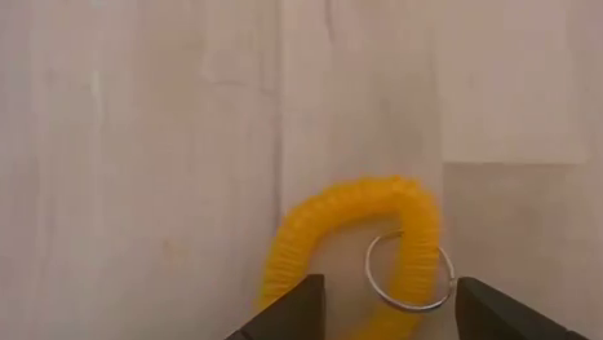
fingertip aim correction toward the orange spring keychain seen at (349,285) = left: 12 mm; up: 1 mm
